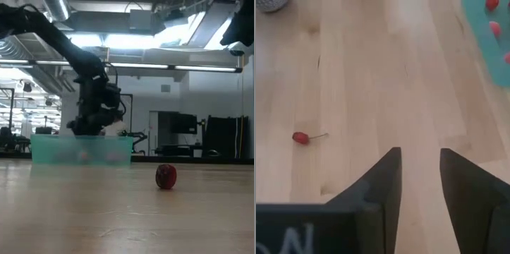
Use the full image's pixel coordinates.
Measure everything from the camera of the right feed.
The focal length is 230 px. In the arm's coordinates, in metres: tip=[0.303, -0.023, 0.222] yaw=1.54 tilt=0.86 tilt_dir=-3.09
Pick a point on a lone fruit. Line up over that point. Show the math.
Lone fruit: at (300, 137)
Where the gripper would land: (421, 220)
Error right in the picture ≈ -0.183 m
Error up in the picture ≈ 0.119 m
Picture right, in the arm's axes = (cos(yaw), sin(yaw)) = (cos(1.54), sin(1.54)) = (0.031, 1.000)
Picture up, in the arm's axes = (-sin(yaw), cos(yaw)) = (-1.000, 0.031)
Move = error right × picture right + error up × picture up = -0.183 × (0.031, 1.000) + 0.119 × (-1.000, 0.031) = (-0.125, -0.179) m
Goal = tip + move = (0.303, -0.023) + (-0.125, -0.179) = (0.178, -0.202) m
Length of the move = √((-0.125)² + (-0.179)²) = 0.218 m
Lined up before moving (within 0.02 m)? 0.218 ≥ 0.02, so no
